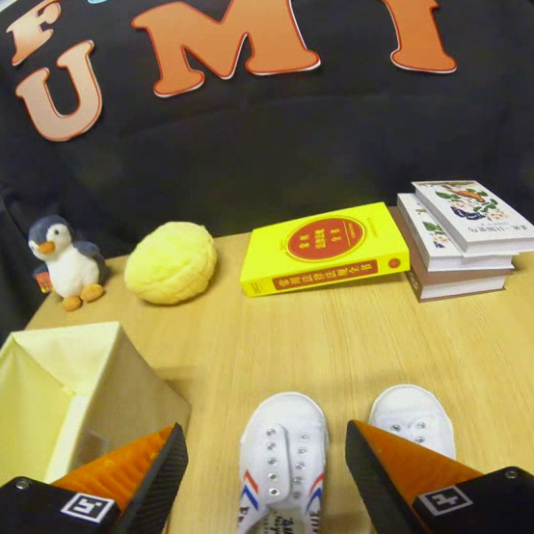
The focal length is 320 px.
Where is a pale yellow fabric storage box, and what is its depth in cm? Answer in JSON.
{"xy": [49, 404], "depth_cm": 34.1}
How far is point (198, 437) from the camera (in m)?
0.329
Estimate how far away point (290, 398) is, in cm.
30.1
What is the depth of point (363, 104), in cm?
53.0
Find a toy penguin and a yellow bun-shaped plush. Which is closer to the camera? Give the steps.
Toy penguin: at (66, 261), depth ≈ 58.9 cm
Yellow bun-shaped plush: at (171, 262), depth ≈ 49.8 cm
Depths: 49.8 < 58.9
Closer to the camera: yellow bun-shaped plush
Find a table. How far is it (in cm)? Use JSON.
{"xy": [502, 365], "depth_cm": 30.5}
